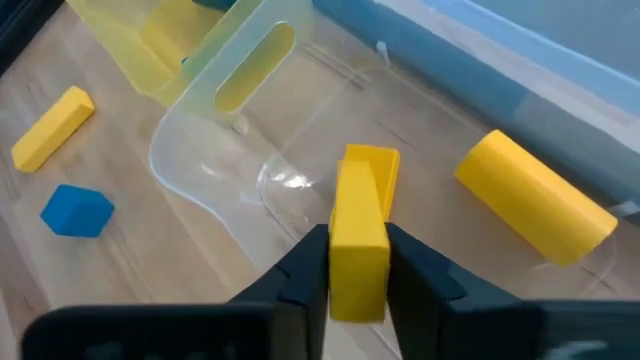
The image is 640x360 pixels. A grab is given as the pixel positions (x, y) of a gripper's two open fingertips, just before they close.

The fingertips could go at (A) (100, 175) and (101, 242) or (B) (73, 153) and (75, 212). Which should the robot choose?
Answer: A

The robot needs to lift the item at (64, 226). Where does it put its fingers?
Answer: [[69, 248], [115, 177]]

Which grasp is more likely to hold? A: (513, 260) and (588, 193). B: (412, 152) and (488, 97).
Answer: A

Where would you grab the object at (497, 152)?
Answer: [[482, 236], [559, 167]]

